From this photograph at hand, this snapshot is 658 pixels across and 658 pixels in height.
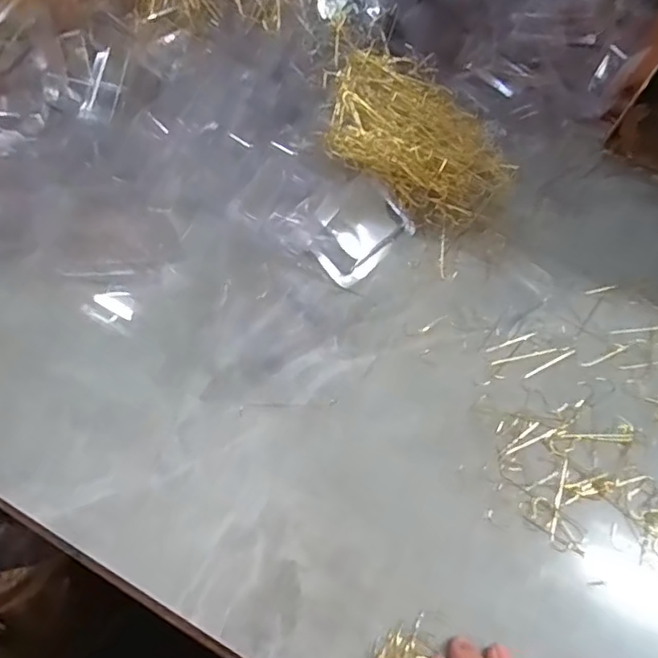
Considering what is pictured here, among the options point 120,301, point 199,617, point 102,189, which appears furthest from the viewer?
point 102,189

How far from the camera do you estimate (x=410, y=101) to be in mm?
477

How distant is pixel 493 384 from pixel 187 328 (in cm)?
22.4

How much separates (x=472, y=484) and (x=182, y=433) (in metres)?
0.188

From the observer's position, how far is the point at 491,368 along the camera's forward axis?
42.2cm

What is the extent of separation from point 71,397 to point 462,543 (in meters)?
0.268

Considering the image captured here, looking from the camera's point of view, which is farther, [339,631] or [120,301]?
[120,301]

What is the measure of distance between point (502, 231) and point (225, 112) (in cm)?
26.7

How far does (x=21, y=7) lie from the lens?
1.663 feet

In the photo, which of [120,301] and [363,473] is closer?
[363,473]

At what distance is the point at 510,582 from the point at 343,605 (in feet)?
0.318

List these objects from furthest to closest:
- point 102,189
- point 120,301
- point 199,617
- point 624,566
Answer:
point 102,189
point 120,301
point 624,566
point 199,617

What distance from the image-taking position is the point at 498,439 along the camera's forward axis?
1.278 feet

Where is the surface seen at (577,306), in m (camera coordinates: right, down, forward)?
(0.196, -0.017, 0.462)

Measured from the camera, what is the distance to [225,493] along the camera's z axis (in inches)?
13.97

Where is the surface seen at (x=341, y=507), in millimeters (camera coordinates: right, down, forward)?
(8, 109, 358)

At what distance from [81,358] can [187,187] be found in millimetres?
173

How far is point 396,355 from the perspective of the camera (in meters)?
0.425

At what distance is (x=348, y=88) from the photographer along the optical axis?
463 millimetres

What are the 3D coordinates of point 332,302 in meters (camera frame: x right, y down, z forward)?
(0.003, -0.021, 0.449)

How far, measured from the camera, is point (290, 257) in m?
0.463

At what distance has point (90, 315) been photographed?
42.7 cm
